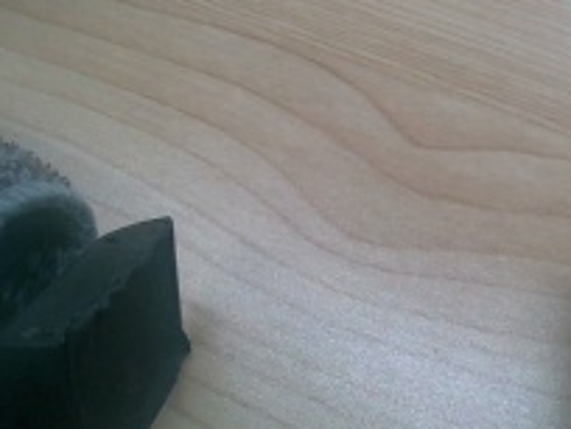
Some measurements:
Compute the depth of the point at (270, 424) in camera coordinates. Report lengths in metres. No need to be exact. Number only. 0.10
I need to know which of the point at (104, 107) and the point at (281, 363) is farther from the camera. point at (104, 107)
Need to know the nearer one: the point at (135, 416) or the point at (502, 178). point at (135, 416)
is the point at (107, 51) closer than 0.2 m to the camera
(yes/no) Yes.
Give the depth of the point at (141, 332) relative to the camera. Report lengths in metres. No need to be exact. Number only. 0.08
